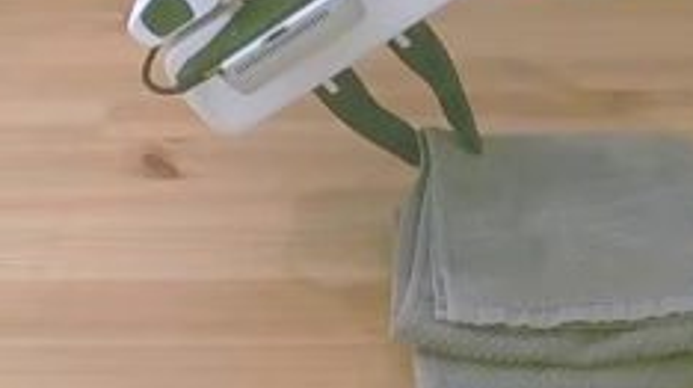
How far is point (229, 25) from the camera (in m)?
0.656
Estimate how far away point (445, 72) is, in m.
0.684
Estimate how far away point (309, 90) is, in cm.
68.9
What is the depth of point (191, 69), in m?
0.673
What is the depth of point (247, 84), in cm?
67.9
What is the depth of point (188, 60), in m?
0.669
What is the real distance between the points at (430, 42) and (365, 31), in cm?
4.4
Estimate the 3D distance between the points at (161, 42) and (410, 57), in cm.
14.2
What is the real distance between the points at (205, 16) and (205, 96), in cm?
6.1
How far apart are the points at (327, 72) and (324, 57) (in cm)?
1.7
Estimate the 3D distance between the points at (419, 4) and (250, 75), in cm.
11.0
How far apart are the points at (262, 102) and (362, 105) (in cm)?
6.0
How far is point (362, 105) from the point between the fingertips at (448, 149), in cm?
6.7
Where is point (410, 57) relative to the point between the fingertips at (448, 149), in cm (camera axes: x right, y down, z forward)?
-2.4, -5.7, -5.0
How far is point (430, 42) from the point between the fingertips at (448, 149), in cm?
8.1
